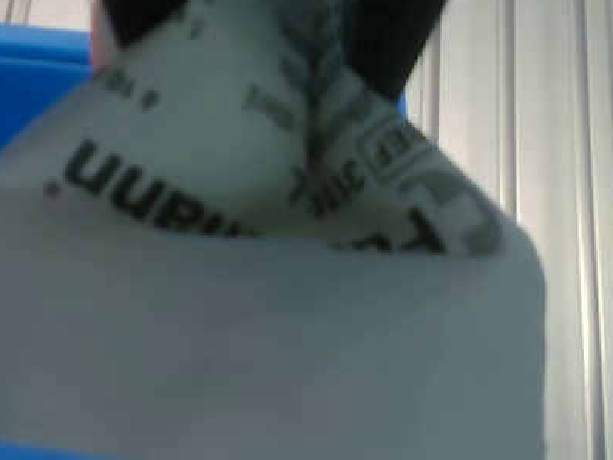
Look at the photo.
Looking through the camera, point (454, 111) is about 47 centimeters away.
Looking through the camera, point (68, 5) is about 43 centimeters away.
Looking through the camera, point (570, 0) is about 51 centimeters away.
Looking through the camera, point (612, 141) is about 49 centimeters away.
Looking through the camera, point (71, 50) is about 28 centimeters away.
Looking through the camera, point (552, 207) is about 46 centimeters away.
